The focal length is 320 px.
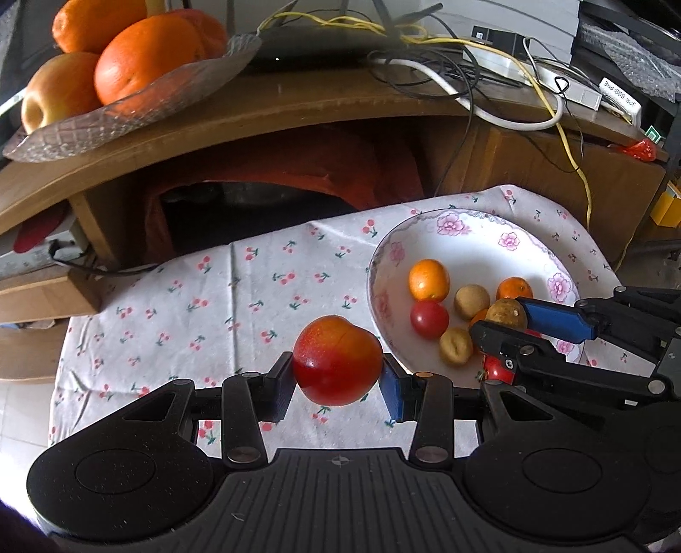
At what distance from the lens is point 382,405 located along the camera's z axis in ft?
0.674

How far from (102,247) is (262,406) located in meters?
0.270

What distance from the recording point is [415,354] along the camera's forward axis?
20.8cm

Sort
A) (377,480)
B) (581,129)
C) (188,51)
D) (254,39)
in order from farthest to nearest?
(581,129) → (254,39) → (188,51) → (377,480)

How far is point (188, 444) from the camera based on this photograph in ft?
0.197

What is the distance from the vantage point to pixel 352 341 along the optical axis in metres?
0.132

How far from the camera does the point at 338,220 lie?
299 mm

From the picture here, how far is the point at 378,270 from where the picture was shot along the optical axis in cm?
23.6

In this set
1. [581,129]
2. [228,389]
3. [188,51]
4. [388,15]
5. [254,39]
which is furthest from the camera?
[388,15]

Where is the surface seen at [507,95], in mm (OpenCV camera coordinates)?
(176, -201, 255)

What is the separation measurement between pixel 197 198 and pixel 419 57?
28.5 cm

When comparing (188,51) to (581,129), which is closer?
(188,51)

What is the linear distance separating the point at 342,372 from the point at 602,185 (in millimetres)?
458

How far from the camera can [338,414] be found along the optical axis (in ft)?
0.661

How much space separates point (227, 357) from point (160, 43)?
9.01 inches

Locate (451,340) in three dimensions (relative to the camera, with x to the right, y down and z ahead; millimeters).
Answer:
(75, 36, 202)

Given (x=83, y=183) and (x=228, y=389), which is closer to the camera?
(x=228, y=389)

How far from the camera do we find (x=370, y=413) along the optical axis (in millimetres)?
202

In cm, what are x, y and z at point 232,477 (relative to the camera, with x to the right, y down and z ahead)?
(-2.1, 3.8, 5.3)

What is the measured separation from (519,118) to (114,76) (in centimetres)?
34.2

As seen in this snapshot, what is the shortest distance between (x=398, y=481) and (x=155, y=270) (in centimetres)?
29.3

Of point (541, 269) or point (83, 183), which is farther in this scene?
point (541, 269)

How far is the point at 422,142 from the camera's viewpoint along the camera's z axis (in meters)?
0.435
